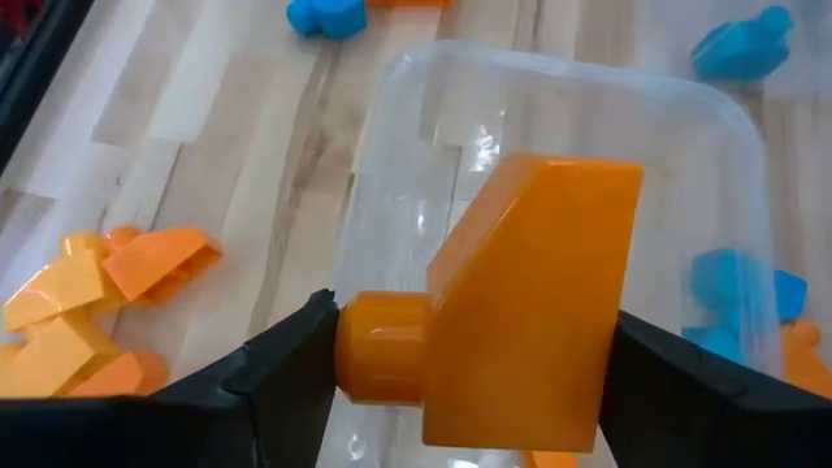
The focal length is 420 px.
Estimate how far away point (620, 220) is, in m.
0.081
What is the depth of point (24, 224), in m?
0.324
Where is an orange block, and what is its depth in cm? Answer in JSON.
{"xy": [163, 258], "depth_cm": 29.1}
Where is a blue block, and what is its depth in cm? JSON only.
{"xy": [741, 52], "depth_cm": 35.6}
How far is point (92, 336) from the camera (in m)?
0.283
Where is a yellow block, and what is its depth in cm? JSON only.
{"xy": [70, 350], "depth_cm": 27.1}
